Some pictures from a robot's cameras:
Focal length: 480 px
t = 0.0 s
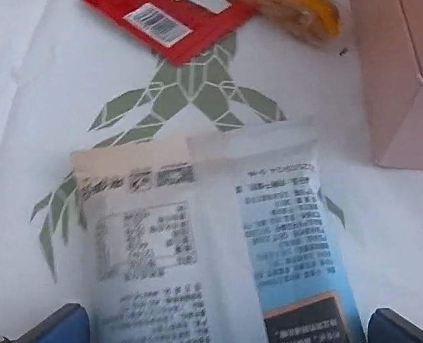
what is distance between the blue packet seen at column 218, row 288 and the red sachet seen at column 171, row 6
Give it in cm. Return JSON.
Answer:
{"result_cm": 14.3}
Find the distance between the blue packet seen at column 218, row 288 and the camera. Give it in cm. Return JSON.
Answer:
{"result_cm": 14.5}
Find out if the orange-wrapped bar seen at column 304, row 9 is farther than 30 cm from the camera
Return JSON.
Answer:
{"result": false}
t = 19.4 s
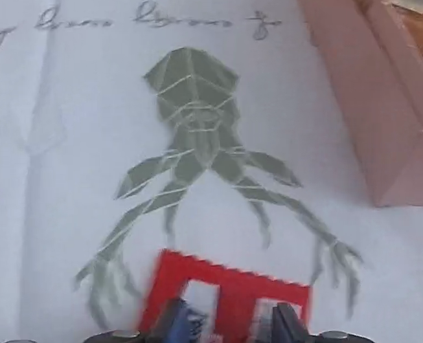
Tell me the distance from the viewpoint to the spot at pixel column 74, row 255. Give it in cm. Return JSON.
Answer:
{"result_cm": 18.5}
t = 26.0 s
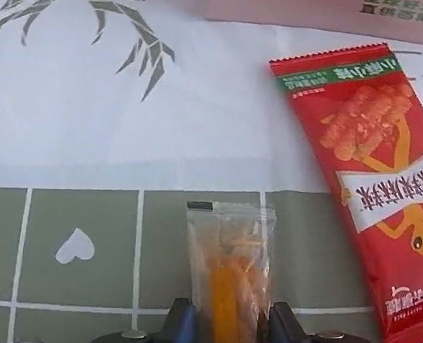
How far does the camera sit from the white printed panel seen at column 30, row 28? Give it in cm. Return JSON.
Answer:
{"result_cm": 23.4}
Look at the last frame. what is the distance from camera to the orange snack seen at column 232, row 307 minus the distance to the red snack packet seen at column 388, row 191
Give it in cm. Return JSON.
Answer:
{"result_cm": -4.2}
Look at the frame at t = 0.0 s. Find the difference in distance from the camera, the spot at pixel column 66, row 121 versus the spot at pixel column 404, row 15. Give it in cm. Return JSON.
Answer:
{"result_cm": 4.1}
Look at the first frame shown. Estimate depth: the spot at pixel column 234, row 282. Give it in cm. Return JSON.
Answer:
{"result_cm": 14.6}
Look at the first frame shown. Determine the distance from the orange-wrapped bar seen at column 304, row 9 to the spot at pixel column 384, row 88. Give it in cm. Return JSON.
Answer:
{"result_cm": 5.6}
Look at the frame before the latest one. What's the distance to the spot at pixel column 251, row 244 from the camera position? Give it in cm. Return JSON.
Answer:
{"result_cm": 19.7}
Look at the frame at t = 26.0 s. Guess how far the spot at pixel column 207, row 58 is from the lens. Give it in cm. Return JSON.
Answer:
{"result_cm": 22.5}
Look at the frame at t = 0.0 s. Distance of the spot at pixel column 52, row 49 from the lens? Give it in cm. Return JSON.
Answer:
{"result_cm": 22.0}
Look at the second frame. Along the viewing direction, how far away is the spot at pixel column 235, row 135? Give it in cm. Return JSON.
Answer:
{"result_cm": 23.1}
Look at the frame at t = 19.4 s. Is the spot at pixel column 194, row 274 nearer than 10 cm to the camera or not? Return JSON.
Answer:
{"result": false}
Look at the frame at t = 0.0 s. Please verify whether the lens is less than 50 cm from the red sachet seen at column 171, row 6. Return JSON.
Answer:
{"result": true}
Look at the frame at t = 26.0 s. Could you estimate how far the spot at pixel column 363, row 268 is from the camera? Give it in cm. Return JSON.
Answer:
{"result_cm": 17.1}
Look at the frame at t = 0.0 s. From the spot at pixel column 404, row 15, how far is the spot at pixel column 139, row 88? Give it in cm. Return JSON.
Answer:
{"result_cm": 11.3}
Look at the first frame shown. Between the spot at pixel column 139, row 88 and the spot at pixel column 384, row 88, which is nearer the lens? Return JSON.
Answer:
{"result": "spot at pixel column 384, row 88"}
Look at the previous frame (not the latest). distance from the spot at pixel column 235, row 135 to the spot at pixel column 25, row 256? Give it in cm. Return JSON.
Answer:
{"result_cm": 11.2}
